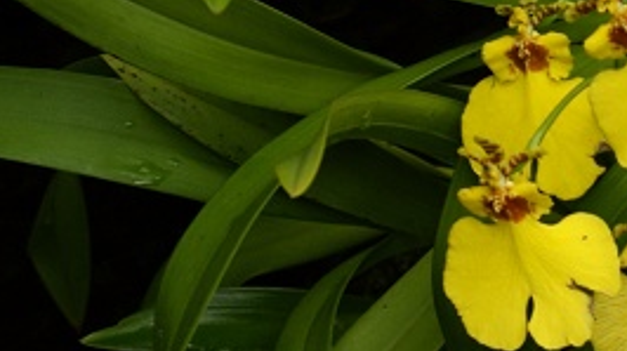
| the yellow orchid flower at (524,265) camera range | 0.652 meters. |
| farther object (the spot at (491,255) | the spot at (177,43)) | The spot at (177,43). |
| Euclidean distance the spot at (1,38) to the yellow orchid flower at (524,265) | 0.345 meters. |
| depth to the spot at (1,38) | 0.937 meters. |
